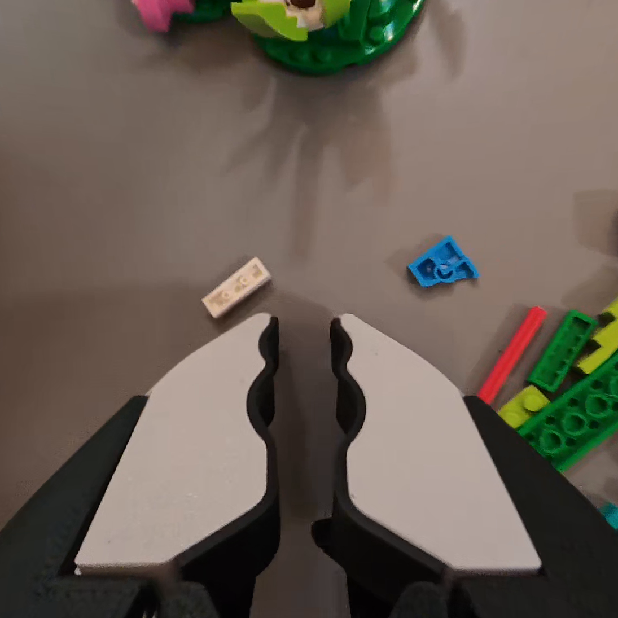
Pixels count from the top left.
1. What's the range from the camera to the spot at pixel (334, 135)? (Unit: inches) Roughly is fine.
About 6 inches
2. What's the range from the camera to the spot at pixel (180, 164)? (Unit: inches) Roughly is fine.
About 7 inches
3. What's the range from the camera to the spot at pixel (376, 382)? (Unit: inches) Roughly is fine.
About 4 inches
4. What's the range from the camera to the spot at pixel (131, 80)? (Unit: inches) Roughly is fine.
About 7 inches
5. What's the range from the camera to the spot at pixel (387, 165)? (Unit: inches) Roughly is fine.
About 6 inches
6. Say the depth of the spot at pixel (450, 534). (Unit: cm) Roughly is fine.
About 6 centimetres
